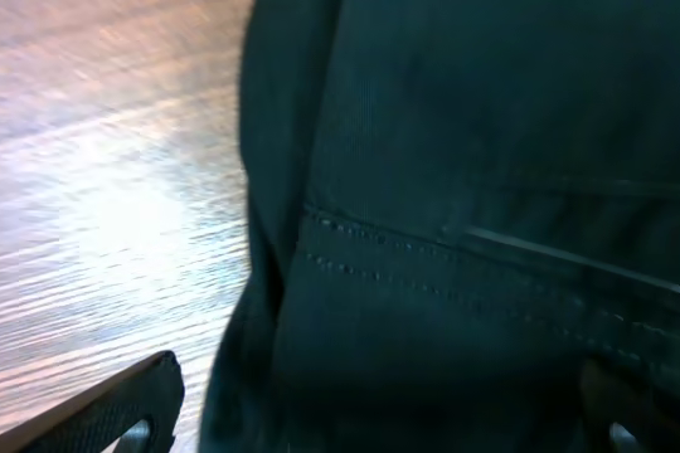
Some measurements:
Seen from the camera, the dark garment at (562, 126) lies at a depth of 12.7 cm.
The side offset from the fingertips to the dark garment works out to 5.7 cm right.
In the end effector frame, the vertical misalignment between the approach axis and the dark garment is 4.5 cm up.
